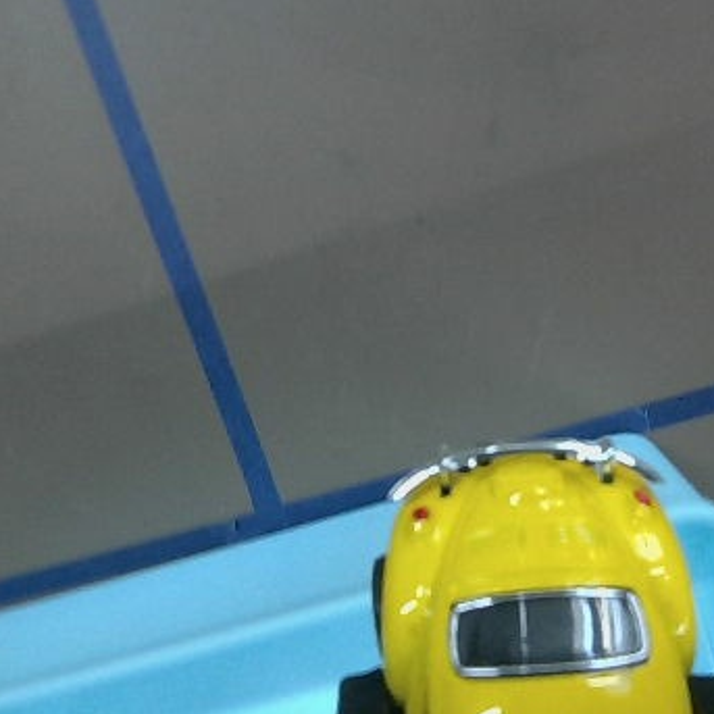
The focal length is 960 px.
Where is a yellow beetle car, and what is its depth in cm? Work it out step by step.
Position in the image: (536, 610)
Edges: (384, 659), (692, 659)
Apparent span = 692 - 384 = 308 px
Real span ≈ 4.5 cm
Distance from the camera = focal length * real span / apparent span = 960 * 4.5 / 308 = 14.0 cm
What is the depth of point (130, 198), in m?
0.33
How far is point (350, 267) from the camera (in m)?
0.33
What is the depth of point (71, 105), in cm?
31.9
